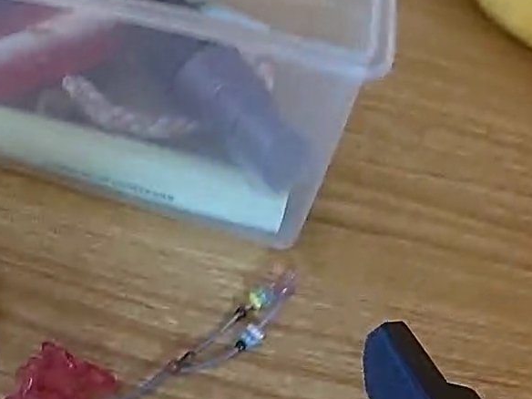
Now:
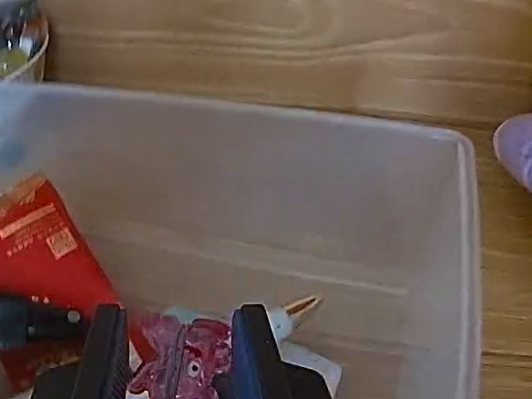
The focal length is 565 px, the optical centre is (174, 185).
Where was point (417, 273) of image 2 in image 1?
out of view
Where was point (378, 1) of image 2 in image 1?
out of view
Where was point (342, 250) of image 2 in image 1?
out of view
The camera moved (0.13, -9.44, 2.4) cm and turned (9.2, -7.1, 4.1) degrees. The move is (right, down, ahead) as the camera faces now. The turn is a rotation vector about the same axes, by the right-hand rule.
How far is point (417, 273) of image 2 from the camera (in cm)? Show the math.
In image 1: out of view, so can't triangulate
Depth by eye ≈ 21.9 cm
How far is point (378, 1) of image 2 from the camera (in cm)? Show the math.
In image 1: out of view, so can't triangulate
Depth by eye ≈ 27.8 cm
